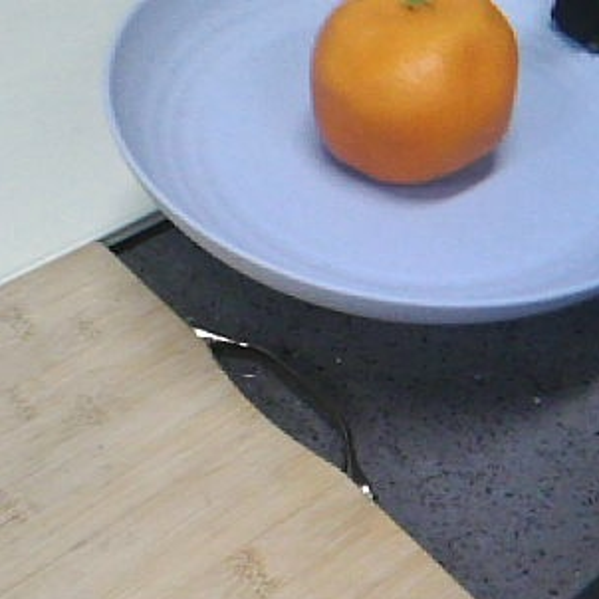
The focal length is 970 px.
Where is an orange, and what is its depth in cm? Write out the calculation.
Location: (415, 78)
Endpoints: (312, 92), (514, 92)
Span in the image = 514 - 312 = 202 px
True span ~ 7.5 cm
Depth = focal length * true span / span in the image = 970 * 7.5 / 202 = 36.0 cm
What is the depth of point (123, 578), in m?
0.312
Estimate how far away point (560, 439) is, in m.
0.362
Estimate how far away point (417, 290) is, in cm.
35.1
